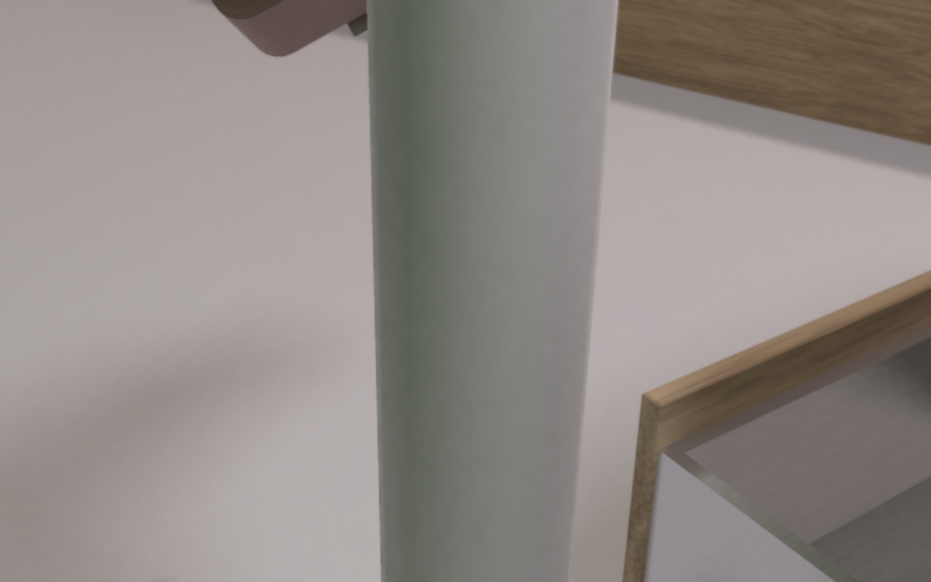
Along the camera's viewing axis, pixel [911, 377] is 66.3 centimeters out.
Of pixel [604, 114] and pixel [188, 9], the one with the larger depth is pixel [188, 9].
The camera sees pixel [772, 373] at a depth of 60.0 centimeters.
The depth of pixel [353, 212] is 104.4 centimeters.
